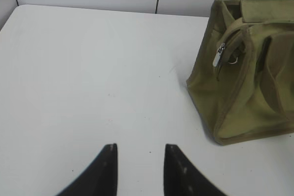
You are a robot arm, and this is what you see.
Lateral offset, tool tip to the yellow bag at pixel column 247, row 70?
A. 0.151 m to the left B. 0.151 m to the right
B. 0.151 m to the right
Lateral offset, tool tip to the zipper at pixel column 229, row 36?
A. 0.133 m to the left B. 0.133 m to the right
B. 0.133 m to the right
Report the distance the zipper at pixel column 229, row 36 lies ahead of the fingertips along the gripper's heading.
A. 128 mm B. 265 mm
B. 265 mm
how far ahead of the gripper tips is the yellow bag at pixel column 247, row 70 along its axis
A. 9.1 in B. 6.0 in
A. 9.1 in
